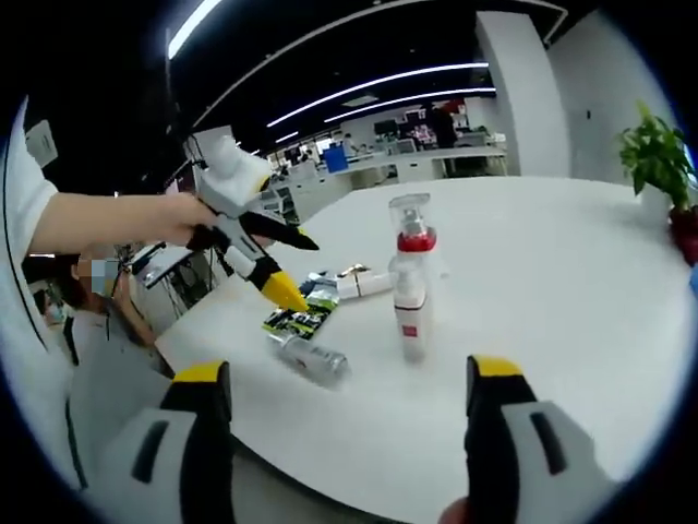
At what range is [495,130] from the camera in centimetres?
396.8

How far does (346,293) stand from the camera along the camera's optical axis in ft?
1.184

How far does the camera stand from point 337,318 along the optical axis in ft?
1.117

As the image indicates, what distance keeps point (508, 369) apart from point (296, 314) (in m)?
0.333

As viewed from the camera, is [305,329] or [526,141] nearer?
[305,329]

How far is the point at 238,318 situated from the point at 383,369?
12.09 inches

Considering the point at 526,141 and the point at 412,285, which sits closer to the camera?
the point at 412,285

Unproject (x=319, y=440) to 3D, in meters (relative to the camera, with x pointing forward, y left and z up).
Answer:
(0.172, 0.027, -0.175)

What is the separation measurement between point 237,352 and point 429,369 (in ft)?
0.936

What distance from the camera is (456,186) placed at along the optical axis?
0.838m

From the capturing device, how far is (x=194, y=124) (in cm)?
316.8

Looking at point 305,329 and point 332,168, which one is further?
point 332,168

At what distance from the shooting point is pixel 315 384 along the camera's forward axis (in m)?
0.238

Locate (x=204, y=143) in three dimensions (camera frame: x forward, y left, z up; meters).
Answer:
(3.560, 2.911, 2.397)

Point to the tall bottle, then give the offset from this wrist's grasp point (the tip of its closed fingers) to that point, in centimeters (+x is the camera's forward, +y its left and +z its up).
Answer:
(411, 282), offset (6.4, -4.4, 3.7)

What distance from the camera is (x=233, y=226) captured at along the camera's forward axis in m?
0.221

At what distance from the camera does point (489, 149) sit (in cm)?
217.2

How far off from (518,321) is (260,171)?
0.350 m
